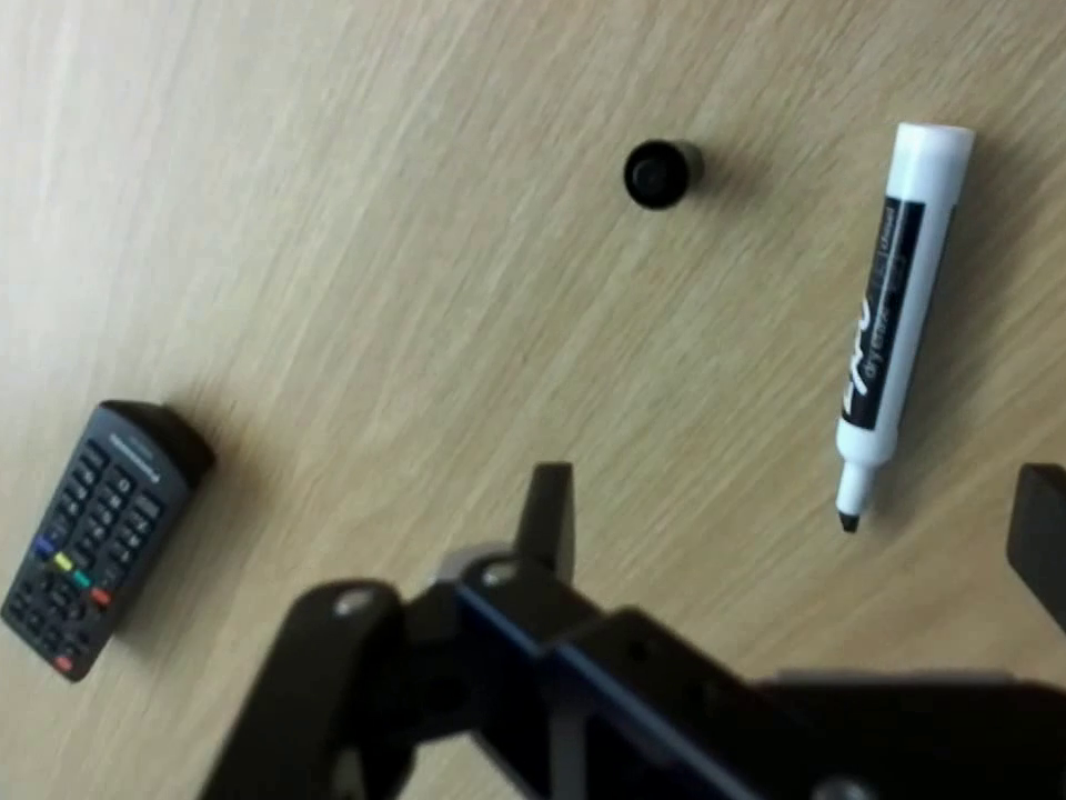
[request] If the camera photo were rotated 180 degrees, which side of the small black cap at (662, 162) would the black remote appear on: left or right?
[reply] right
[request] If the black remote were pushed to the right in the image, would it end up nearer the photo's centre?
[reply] yes
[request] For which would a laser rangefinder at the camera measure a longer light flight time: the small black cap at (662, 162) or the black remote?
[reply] the black remote
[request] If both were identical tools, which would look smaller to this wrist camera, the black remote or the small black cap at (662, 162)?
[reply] the black remote
